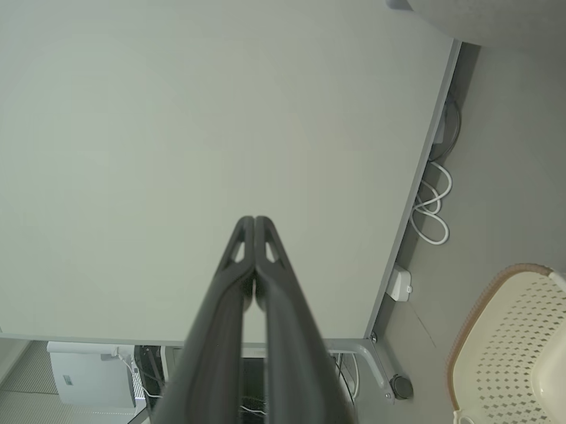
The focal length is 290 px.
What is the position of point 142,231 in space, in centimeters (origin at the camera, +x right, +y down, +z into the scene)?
(-35.9, 5.0, 70.3)

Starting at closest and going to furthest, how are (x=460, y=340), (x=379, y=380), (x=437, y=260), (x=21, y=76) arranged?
(x=460, y=340), (x=21, y=76), (x=437, y=260), (x=379, y=380)

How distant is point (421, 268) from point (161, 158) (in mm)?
738

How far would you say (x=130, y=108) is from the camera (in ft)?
1.880

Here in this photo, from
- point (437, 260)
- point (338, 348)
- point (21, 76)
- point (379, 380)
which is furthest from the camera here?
point (338, 348)

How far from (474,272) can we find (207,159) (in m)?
0.633

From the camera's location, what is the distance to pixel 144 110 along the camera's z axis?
579 mm

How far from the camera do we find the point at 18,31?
0.481 metres

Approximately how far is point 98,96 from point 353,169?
58.4 cm

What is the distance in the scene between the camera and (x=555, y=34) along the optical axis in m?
0.232

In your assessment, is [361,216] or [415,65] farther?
[361,216]

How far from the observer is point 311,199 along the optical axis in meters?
0.722

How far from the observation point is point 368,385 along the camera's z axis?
1.092 meters

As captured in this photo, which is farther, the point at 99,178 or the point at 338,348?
the point at 338,348

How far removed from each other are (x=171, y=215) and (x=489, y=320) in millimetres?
650

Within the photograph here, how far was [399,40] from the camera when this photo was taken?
0.589 meters

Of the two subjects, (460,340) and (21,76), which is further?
(21,76)

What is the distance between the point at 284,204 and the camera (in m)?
0.719

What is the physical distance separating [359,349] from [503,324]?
0.590m

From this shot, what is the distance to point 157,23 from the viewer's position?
515mm

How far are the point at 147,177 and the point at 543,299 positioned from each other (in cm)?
74.1

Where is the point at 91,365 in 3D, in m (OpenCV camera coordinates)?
(-0.657, 0.532, 0.918)

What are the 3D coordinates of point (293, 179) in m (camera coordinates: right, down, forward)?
(0.024, -0.079, 0.693)
